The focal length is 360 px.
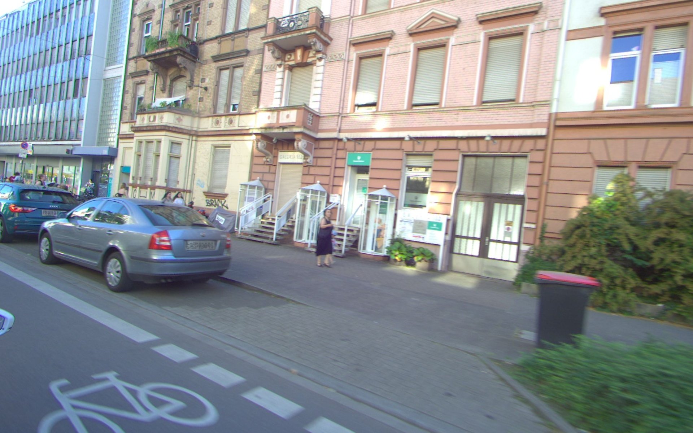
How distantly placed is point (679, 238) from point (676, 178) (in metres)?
2.40

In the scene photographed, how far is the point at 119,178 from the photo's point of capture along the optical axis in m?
22.6

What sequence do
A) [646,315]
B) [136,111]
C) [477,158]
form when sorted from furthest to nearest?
1. [136,111]
2. [477,158]
3. [646,315]

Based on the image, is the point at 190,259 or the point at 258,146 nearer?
the point at 190,259

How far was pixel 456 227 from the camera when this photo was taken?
39.3 feet

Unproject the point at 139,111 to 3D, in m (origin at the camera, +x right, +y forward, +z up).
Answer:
(-11.54, 19.71, 6.09)

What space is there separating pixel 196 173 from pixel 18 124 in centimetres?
2604

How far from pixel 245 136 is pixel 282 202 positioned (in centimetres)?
375

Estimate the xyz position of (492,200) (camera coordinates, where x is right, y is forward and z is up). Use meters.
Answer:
(4.63, 11.42, 0.81)

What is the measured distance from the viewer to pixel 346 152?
552 inches

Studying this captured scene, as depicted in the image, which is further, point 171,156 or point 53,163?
point 53,163

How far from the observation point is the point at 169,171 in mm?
18544

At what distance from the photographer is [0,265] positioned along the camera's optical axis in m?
6.45

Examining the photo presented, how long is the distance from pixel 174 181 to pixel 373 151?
1133 cm

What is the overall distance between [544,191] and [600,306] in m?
3.53

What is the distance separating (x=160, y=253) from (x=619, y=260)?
9.57 m

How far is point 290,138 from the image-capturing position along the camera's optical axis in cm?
1506

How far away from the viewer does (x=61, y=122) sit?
2730 centimetres

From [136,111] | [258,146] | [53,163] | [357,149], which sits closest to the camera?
[357,149]

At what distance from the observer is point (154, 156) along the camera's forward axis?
18.8m

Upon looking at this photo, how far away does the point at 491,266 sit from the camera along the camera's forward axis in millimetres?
11354

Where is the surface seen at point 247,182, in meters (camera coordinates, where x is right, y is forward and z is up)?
(-4.68, 16.61, 1.97)

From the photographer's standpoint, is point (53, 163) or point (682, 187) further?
point (53, 163)
